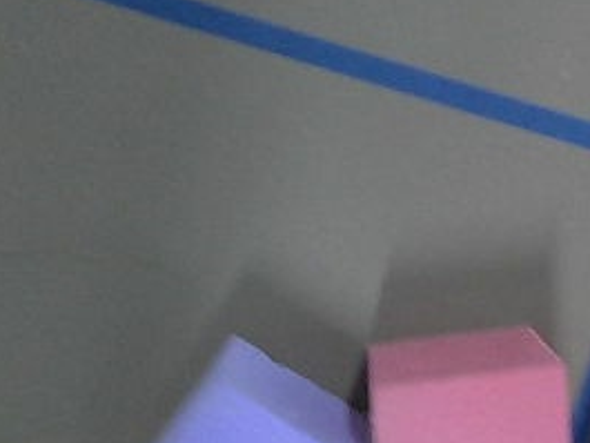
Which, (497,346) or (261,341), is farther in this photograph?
(261,341)

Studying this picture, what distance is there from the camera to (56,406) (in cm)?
37.7

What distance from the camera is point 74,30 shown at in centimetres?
36.3

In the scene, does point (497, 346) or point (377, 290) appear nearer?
point (497, 346)

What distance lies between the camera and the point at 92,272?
1.219 feet

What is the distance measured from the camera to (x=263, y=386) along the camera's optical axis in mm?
336

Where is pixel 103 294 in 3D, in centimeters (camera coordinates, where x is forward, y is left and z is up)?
(37.2, 6.5, -2.5)

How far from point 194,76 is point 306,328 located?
9.7cm

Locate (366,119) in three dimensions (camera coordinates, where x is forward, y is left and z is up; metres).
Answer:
(0.364, -0.025, 0.036)

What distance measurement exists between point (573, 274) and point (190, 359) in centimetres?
14.0

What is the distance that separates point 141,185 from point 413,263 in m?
0.099

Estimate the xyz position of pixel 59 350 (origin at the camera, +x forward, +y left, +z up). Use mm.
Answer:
(375, 80, -44)

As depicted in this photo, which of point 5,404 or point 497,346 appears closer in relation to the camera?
point 497,346

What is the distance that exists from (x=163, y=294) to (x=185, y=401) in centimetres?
3.9

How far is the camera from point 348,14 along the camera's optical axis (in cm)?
36.0

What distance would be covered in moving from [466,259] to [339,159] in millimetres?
58

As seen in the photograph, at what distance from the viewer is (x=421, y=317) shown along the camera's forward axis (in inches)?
14.60

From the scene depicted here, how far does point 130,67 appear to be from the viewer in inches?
14.33

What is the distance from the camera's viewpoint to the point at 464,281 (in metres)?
0.369

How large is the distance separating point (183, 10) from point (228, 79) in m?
0.028

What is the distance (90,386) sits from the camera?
0.376m
